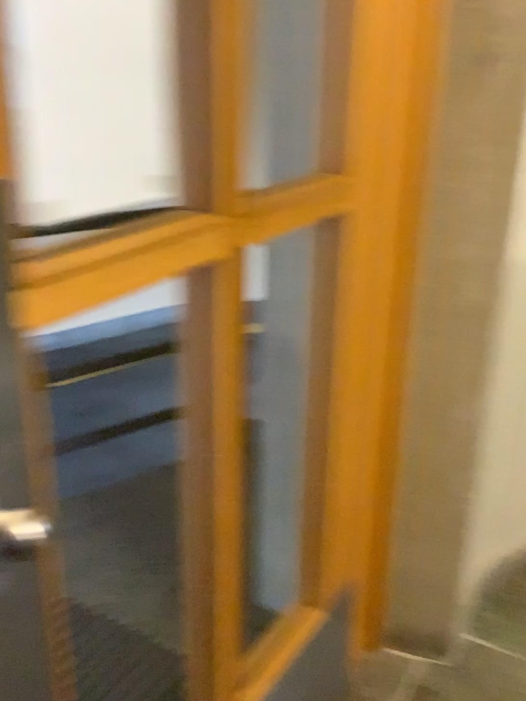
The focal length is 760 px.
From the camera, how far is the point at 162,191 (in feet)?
3.06

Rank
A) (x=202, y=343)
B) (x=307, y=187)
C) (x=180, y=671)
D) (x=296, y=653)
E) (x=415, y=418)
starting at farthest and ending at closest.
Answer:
(x=180, y=671) > (x=415, y=418) > (x=296, y=653) > (x=307, y=187) > (x=202, y=343)

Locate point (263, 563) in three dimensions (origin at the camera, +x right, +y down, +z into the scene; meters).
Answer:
(0.00, 0.57, 2.06)

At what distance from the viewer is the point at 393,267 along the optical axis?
5.13ft

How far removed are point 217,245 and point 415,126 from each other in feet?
2.20

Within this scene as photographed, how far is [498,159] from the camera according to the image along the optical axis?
1.44 metres

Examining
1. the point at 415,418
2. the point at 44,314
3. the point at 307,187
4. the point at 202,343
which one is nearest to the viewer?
the point at 44,314

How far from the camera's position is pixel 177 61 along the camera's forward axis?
0.90 m

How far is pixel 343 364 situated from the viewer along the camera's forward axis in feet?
4.72

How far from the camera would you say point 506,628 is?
2.02m

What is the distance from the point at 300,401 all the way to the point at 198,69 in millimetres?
960

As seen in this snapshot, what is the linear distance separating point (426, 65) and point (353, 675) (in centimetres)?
140

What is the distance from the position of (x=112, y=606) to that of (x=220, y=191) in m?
1.44

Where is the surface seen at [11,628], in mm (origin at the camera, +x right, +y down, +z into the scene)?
(-262, 290, 815)

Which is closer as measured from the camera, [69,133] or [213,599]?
[69,133]

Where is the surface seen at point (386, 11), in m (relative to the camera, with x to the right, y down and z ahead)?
(0.21, -0.58, 1.29)

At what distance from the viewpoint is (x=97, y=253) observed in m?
0.81

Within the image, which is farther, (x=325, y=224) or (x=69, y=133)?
(x=325, y=224)

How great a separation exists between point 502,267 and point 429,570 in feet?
2.43

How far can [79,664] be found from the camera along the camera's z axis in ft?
6.12

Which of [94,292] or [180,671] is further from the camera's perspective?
[180,671]

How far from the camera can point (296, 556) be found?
1896mm

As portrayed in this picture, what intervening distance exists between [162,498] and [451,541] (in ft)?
3.63
